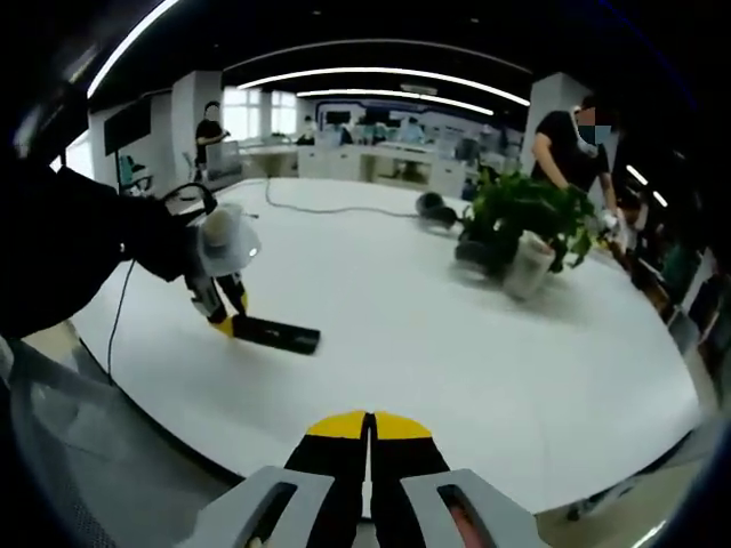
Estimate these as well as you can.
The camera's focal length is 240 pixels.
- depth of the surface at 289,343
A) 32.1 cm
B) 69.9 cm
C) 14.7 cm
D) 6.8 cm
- A)
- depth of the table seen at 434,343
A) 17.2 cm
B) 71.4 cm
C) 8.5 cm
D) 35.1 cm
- D)
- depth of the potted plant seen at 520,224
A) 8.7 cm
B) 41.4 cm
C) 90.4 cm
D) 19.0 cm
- B)
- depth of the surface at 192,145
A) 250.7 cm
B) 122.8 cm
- A)
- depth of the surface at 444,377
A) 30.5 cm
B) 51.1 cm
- A)
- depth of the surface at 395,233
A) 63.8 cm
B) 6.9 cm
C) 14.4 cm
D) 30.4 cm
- A)
